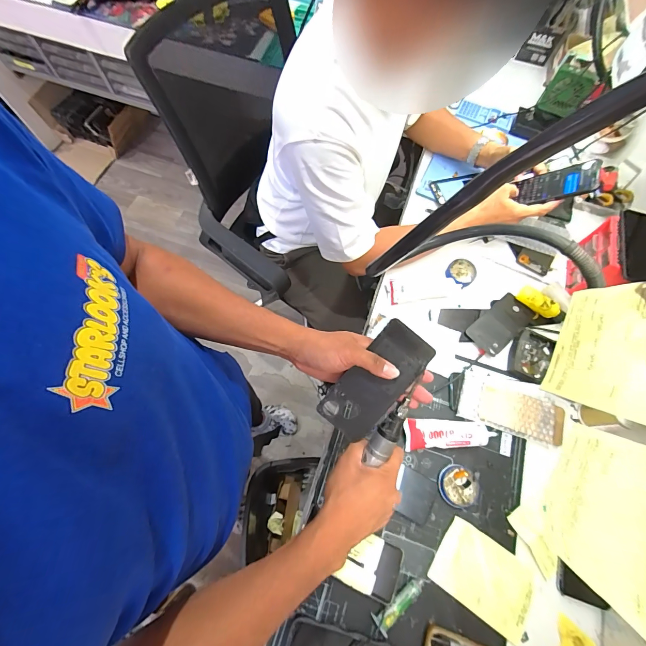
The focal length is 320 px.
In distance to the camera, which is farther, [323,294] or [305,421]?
[305,421]

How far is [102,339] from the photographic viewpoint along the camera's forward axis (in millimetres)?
178

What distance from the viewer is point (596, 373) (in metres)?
0.27

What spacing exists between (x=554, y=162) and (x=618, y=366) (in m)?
0.63

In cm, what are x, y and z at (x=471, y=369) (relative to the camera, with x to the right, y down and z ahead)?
(28.6, 9.0, 61.5)

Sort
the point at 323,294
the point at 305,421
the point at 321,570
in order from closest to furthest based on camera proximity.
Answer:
1. the point at 321,570
2. the point at 323,294
3. the point at 305,421

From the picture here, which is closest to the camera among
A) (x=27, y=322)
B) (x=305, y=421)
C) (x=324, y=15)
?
(x=27, y=322)

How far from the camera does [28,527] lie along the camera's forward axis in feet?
0.45

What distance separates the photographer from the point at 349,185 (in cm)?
56.7

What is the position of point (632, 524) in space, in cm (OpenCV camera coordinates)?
(19.0, 12.4, 19.6)

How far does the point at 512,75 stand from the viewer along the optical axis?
3.341 ft

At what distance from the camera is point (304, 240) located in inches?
33.52

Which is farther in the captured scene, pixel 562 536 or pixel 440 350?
pixel 440 350

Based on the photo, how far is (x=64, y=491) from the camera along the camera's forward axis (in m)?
0.15

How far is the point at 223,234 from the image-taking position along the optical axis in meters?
0.81

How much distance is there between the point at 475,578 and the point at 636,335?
0.47 m

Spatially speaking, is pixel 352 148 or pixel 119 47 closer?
pixel 352 148

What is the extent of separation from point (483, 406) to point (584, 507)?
0.37 meters

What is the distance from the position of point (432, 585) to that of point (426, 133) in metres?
0.95

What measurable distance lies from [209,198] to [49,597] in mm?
808

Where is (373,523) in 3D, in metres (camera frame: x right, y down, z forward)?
(0.059, 0.236, 0.376)

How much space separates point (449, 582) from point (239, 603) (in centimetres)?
36.1

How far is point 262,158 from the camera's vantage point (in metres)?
0.90
